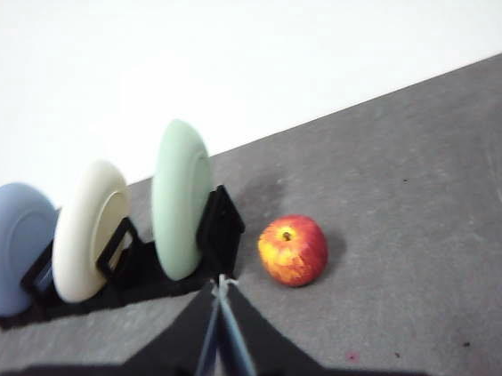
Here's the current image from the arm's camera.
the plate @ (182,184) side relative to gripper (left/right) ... Left.
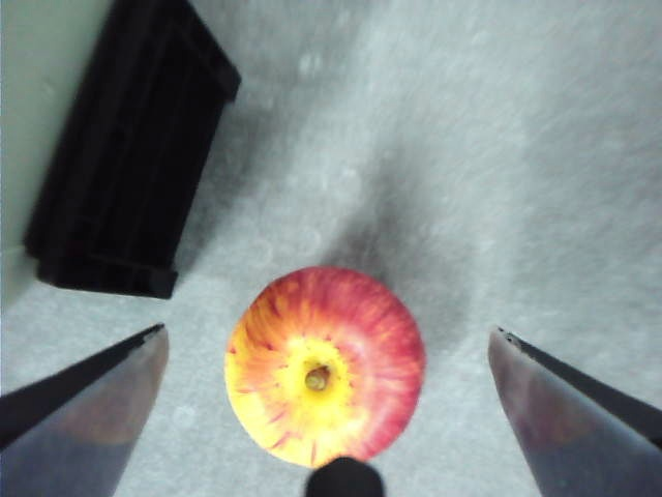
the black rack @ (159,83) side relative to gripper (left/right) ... Left.
